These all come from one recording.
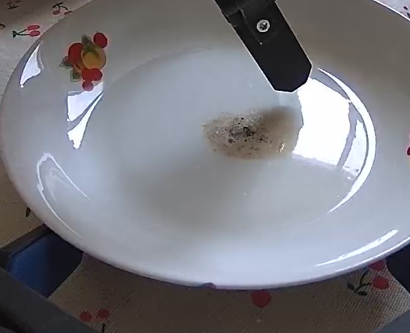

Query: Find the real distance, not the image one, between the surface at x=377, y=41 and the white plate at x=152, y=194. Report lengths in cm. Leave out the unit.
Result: 11.2
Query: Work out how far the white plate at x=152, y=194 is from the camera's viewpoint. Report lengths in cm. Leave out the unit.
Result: 15.5
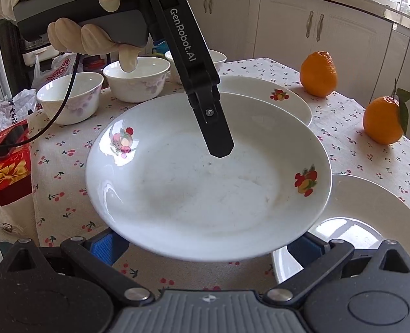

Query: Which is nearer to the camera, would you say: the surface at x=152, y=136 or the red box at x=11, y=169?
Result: surface at x=152, y=136
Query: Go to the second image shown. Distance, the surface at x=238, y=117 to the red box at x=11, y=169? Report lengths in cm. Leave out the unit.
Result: 53.8
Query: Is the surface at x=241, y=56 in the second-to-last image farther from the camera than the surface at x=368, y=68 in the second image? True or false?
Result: false
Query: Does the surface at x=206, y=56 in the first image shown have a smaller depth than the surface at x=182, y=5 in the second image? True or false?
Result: false
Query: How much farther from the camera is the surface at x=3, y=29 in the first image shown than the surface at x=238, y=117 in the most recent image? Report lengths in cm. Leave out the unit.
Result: 5.9
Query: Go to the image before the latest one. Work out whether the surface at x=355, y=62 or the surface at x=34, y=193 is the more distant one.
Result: surface at x=355, y=62
